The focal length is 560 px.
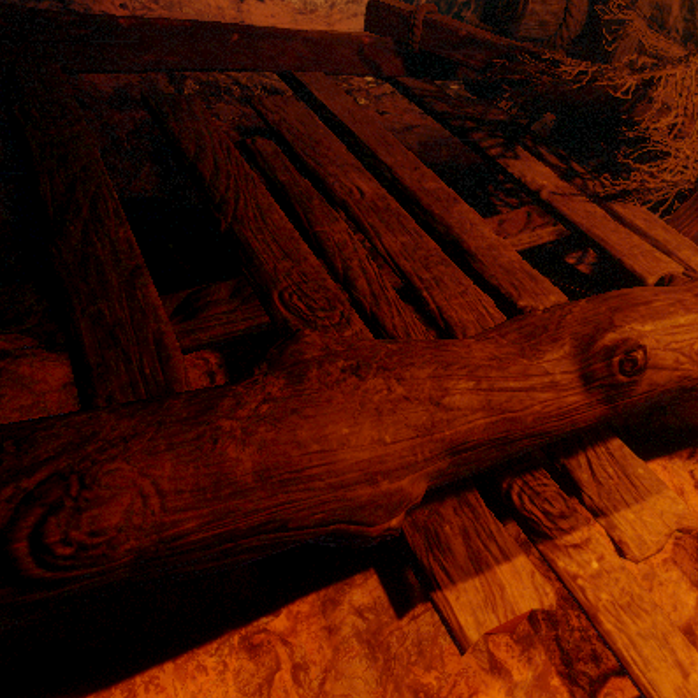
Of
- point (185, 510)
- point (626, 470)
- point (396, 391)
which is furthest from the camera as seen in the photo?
point (626, 470)

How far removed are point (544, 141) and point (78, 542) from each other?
313 centimetres

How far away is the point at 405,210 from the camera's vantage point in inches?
94.5

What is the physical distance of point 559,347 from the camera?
52.3 inches

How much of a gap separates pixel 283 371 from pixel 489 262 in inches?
47.6

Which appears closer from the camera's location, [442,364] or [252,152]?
[442,364]

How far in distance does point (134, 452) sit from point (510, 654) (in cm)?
118

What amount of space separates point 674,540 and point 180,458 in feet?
5.27

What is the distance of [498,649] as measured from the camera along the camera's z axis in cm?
146

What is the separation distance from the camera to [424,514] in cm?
122

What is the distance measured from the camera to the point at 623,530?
128cm

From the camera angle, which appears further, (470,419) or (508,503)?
(508,503)

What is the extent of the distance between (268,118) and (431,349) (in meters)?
1.93

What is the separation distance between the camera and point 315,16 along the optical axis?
20.9 ft

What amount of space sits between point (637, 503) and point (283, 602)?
0.92 meters

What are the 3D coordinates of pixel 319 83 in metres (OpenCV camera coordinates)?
(-0.15, -1.40, 3.17)

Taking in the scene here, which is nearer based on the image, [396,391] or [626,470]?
[396,391]

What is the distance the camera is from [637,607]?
3.71 ft

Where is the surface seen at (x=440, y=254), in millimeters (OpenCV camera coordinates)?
(341, -337, 2087)

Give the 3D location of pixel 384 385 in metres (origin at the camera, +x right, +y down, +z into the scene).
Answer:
(0.07, 0.08, 1.11)

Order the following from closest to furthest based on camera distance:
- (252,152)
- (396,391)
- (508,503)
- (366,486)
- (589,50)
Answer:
(366,486), (396,391), (508,503), (252,152), (589,50)

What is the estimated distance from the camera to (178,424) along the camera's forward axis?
953 mm

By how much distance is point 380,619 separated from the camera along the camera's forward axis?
1.42 m
